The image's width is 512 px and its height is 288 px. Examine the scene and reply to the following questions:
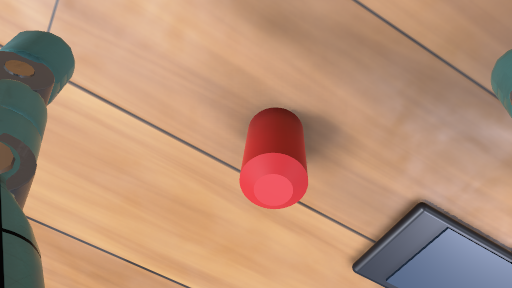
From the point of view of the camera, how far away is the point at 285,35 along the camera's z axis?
0.213 metres

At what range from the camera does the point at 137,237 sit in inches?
11.79

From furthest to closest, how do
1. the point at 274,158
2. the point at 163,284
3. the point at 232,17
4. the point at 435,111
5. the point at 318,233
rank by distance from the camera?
the point at 163,284
the point at 318,233
the point at 435,111
the point at 232,17
the point at 274,158

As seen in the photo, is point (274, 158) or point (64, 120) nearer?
point (274, 158)

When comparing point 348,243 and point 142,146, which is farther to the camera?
point 348,243

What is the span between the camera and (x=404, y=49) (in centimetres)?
21.3

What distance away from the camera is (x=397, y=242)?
0.273 meters

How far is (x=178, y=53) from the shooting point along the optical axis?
0.730 feet

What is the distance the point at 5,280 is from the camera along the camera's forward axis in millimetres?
55

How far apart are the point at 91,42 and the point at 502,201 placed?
0.945 feet

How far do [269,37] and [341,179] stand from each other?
0.109 meters

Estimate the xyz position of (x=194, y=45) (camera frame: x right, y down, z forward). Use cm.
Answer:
(-3.6, -5.7, 21.9)

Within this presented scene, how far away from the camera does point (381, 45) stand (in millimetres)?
213

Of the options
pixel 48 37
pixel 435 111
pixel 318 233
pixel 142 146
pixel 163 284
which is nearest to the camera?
pixel 48 37

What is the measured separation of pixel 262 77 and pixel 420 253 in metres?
0.173

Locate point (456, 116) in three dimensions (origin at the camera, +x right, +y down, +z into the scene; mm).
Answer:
(123, -17, 231)

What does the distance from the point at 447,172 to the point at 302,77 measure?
0.390ft

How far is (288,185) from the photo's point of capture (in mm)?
189

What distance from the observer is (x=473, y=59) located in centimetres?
21.3

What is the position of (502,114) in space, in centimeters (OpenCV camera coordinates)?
(15.0, -1.8, 22.9)

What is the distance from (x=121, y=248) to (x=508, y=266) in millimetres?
296

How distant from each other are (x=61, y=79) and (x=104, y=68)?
0.131m

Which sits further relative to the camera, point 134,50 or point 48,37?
point 134,50
